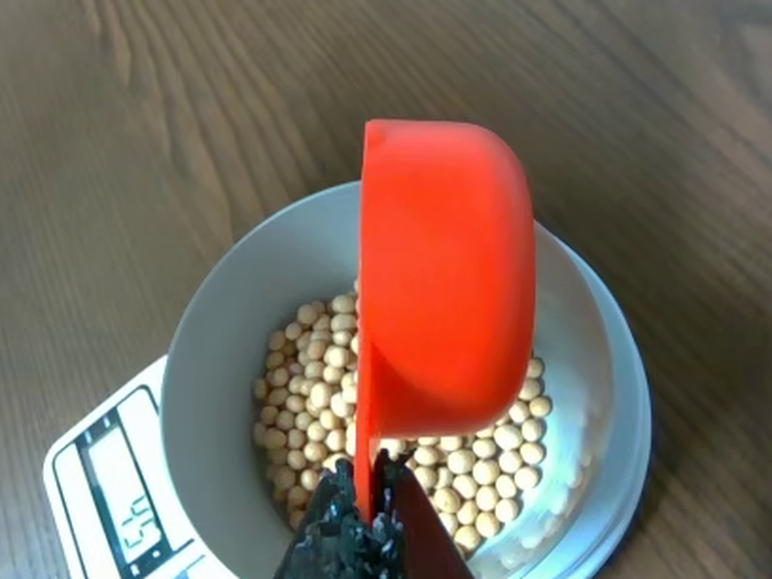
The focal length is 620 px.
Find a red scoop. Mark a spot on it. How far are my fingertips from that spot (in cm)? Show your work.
Where the fingertips would meet: pixel (348, 526), depth ≈ 9.5 cm
Red scoop: pixel (445, 203), depth ≈ 9.6 cm
Ahead = object depth − fingertip depth = 9.6 − 9.5 = 0.1 cm
Right of the fingertips ≈ 1.5 cm
Down from the fingertips ≈ -5.0 cm
Distance = √(ahead² + right² + down²) = √(0.1² + 1.5² + (-5.0)²) = 5.2 cm
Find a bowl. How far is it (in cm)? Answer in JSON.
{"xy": [286, 267], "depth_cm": 20.0}
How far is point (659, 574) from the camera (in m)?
0.193
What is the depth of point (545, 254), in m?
0.163
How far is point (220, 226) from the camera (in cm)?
30.4
